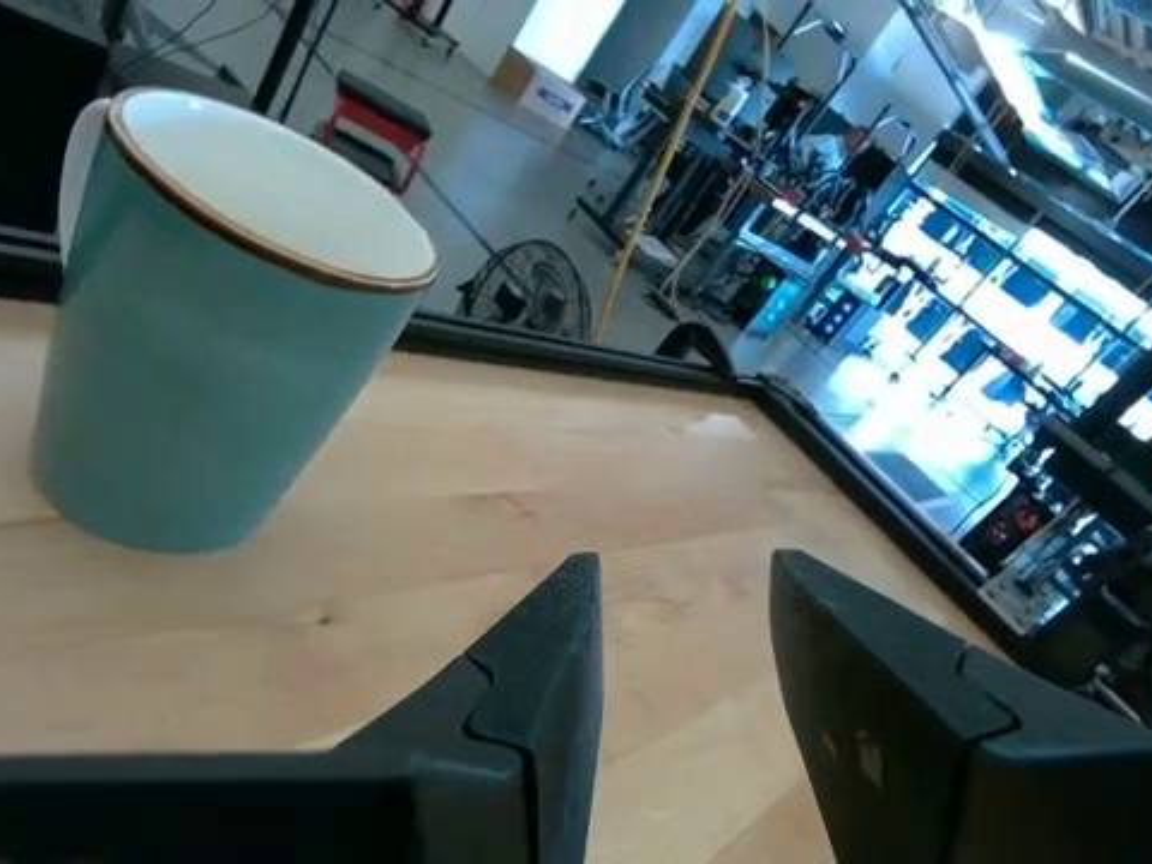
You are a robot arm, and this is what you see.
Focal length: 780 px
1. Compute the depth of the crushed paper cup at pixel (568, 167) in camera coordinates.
Not in view.
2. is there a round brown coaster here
Nope.
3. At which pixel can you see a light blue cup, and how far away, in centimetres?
(219, 361), 21.2 centimeters
